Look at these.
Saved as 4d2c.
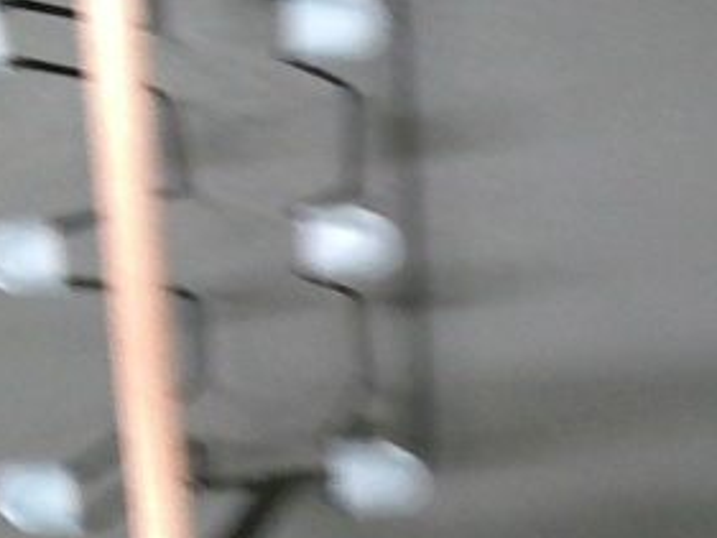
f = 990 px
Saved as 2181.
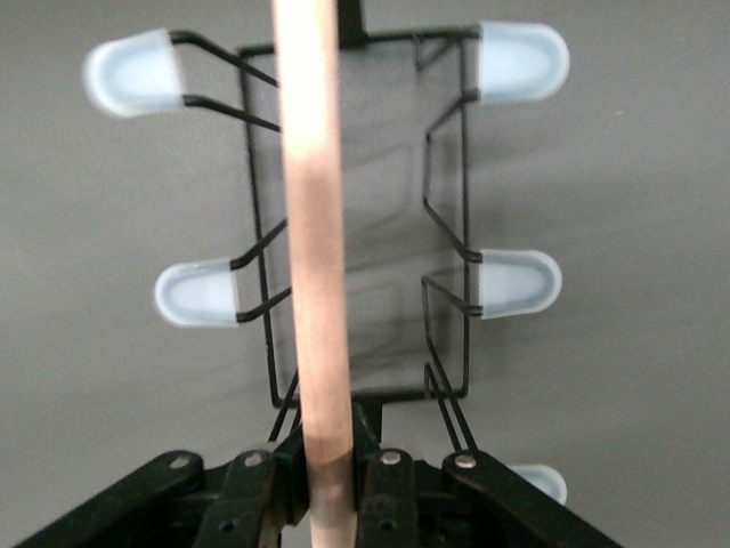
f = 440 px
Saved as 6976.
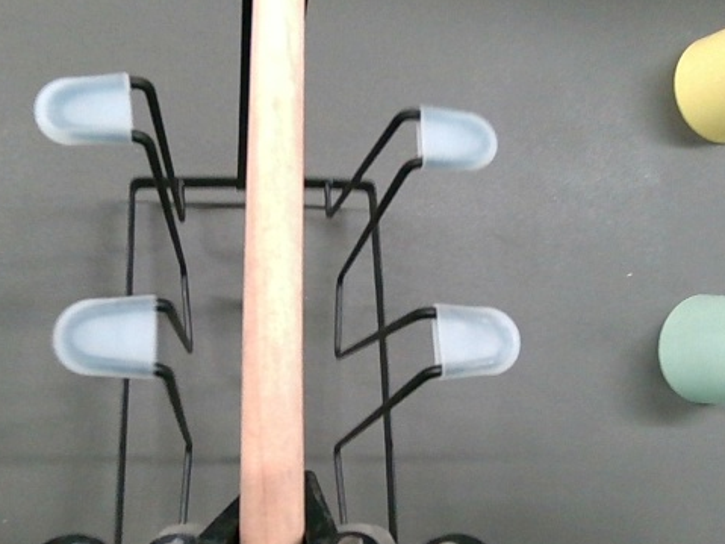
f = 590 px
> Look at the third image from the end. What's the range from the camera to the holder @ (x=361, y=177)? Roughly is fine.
The depth is 44 cm.
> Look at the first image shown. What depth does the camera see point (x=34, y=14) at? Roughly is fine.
Maybe 45 cm.
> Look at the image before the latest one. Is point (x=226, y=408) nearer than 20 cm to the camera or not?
No
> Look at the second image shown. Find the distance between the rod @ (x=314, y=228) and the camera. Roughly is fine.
Roughly 10 cm.
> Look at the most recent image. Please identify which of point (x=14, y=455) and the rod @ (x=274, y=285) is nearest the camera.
The rod @ (x=274, y=285) sits closer.
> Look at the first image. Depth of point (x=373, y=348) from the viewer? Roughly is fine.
That's 45 cm.
